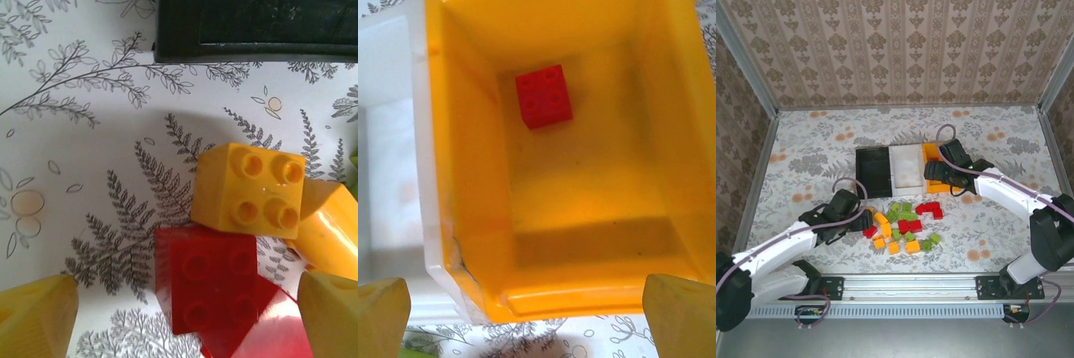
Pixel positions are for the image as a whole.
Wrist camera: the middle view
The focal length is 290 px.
The orange bin seen at (x=468, y=186): lateral and vertical shift needed to align the TCP? No need to be exact. Slide 1 in to the left and 0 in up.
So how far away from us is the orange bin seen at (x=468, y=186) in this picture? No need to be exact. That's 6 in.
